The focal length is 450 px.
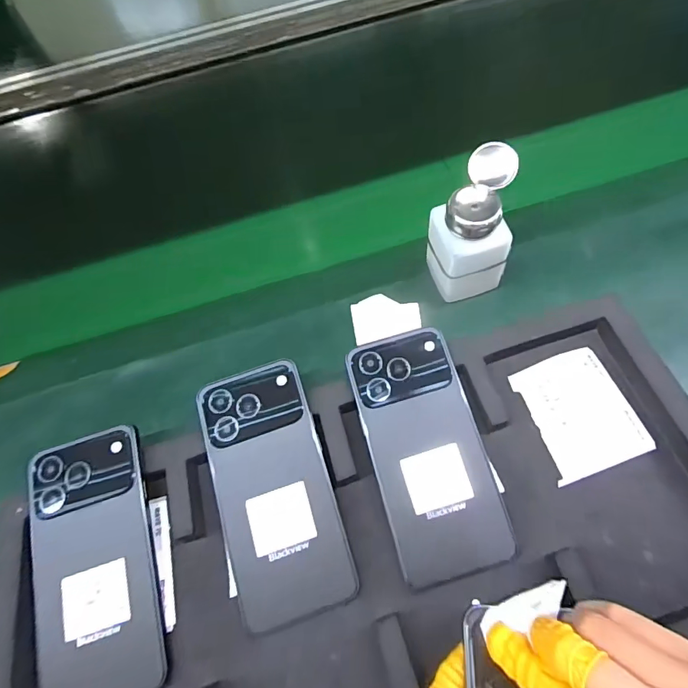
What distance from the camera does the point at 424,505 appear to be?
1.013 ft

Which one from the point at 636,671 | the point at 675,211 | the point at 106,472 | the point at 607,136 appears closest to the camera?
the point at 636,671

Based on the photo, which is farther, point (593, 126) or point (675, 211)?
point (593, 126)

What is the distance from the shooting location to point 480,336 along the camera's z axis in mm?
356

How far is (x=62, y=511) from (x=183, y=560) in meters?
0.087

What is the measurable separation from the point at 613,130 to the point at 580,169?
69mm

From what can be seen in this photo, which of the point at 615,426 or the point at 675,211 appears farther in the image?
the point at 675,211

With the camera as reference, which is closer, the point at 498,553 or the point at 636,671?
the point at 636,671

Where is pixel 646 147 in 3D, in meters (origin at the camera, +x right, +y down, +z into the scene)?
(0.449, -0.292, 0.618)

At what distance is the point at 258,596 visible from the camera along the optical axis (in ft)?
1.009

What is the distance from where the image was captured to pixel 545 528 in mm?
310

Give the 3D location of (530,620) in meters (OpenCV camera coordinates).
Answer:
(0.093, 0.134, 0.231)

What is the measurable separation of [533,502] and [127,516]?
0.274 m

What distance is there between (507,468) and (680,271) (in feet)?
0.784

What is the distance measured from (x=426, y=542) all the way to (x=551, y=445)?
11.2cm

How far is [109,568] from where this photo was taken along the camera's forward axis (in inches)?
12.45

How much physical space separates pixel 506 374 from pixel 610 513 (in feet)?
0.371

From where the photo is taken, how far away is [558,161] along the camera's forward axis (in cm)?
68.8

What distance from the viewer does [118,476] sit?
331mm

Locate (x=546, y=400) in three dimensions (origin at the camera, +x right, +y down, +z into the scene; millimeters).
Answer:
(153, 40, 336)

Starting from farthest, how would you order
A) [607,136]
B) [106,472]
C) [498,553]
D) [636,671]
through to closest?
[607,136], [106,472], [498,553], [636,671]

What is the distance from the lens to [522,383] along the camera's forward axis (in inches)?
13.65

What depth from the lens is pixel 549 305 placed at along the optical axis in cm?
37.3
